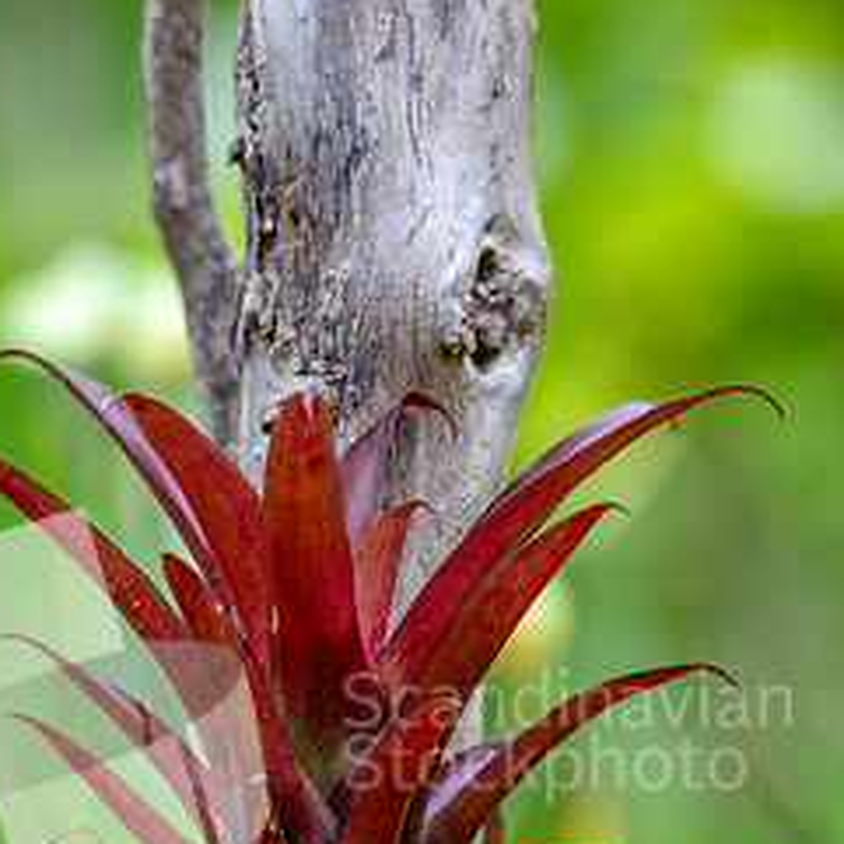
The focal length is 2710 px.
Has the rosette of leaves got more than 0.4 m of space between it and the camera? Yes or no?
yes
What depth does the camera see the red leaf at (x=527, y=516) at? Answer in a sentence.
I'd say 0.936 m.
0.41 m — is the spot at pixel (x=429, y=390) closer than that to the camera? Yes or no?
no
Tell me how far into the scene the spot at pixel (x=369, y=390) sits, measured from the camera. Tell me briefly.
Around 0.995 m.
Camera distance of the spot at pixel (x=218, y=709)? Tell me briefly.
Around 0.952 m.
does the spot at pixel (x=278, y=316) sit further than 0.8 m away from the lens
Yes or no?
yes
